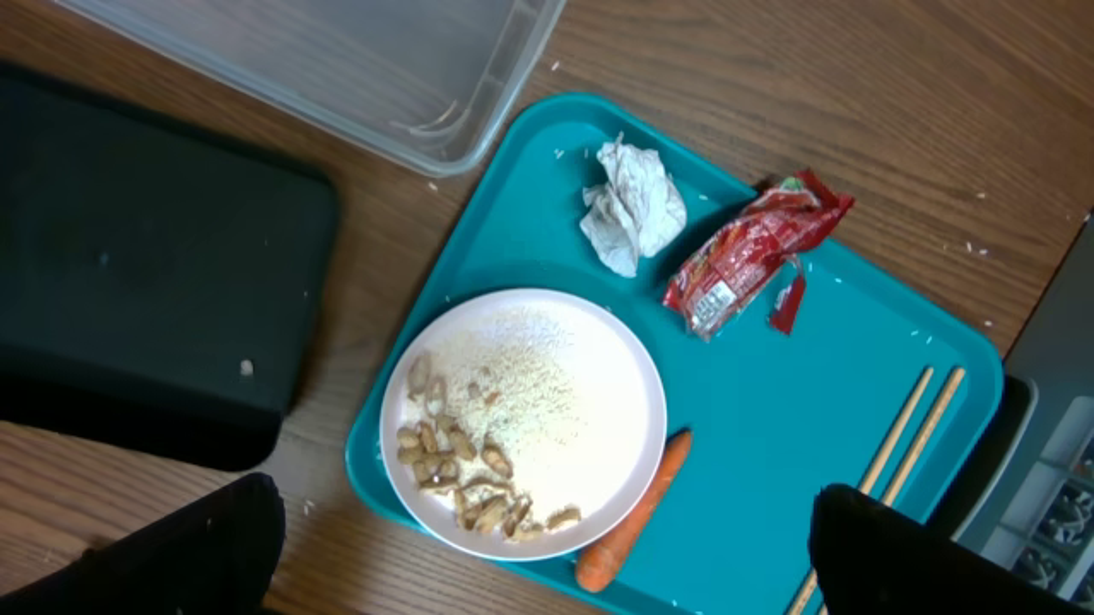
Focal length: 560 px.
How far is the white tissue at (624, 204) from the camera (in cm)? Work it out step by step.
True size ≈ 6.1 cm
Edges: (588, 238), (664, 169)
Size in pixels = sqrt((664 - 588)^2 + (238 - 169)^2) = 103 px
Depth = focal length * true size / size in pixels = 560 * 6.1 / 103 = 33.2 cm
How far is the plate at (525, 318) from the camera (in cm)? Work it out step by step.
True size ≈ 18.6 cm
Edges: (380, 424), (665, 424)
Size in pixels = 665 - 380 = 285 px
Depth = focal length * true size / size in pixels = 560 * 18.6 / 285 = 36.5 cm
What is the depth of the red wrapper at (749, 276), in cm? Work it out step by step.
True size ≈ 12.2 cm
Edges: (708, 339), (815, 176)
Size in pixels = sqrt((815 - 708)^2 + (339 - 176)^2) = 195 px
Depth = focal length * true size / size in pixels = 560 * 12.2 / 195 = 35.0 cm
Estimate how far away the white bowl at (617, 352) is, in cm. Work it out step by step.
True size ≈ 18.6 cm
Edges: (382, 424), (665, 424)
Size in pixels = 665 - 382 = 283 px
Depth = focal length * true size / size in pixels = 560 * 18.6 / 283 = 36.8 cm
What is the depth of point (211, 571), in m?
0.076
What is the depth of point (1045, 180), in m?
0.404
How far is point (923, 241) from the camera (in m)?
0.399
